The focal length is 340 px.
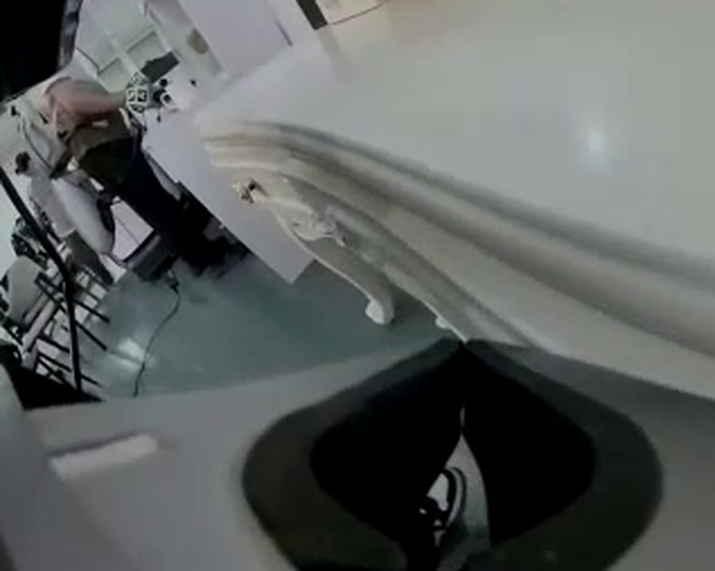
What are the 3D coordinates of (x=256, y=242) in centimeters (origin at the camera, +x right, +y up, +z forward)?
(-40.9, 15.8, 142.1)

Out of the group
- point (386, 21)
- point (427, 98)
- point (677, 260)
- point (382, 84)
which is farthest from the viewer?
point (386, 21)

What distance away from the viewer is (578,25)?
0.12 m

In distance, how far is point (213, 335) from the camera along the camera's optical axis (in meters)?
1.66

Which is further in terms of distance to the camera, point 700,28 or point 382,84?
point 382,84

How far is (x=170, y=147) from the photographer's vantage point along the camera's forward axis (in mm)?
1184

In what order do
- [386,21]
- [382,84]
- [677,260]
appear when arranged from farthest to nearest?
[386,21] > [382,84] > [677,260]

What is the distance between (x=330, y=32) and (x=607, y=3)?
20.18 inches

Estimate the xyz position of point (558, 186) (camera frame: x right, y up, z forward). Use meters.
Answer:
(0.057, 0.026, 0.084)

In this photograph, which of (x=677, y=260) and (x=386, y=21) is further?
(x=386, y=21)

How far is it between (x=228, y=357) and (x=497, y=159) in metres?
1.54

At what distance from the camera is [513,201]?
0.09m

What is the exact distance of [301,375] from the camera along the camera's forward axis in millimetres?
1210

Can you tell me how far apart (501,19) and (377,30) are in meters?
0.20

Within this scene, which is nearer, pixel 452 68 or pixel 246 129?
pixel 452 68

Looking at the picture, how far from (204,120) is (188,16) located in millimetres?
710

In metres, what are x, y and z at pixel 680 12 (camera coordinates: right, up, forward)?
(0.143, 0.117, 0.074)

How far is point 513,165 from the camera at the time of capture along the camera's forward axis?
0.325 ft

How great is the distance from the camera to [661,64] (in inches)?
2.87

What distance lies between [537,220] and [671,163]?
4.2 cm

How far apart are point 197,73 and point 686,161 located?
149.1 cm

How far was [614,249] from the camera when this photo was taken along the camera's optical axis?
6.8 centimetres

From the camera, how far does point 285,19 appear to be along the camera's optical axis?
968mm
